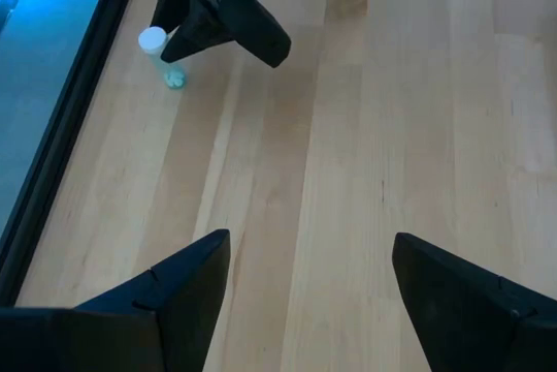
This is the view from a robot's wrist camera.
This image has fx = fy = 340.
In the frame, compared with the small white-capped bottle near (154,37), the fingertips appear lower.
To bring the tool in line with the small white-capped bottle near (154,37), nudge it left.
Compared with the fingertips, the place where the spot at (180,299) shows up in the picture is lower.
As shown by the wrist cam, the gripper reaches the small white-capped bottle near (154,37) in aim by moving up.
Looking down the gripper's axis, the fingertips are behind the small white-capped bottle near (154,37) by 241 mm.
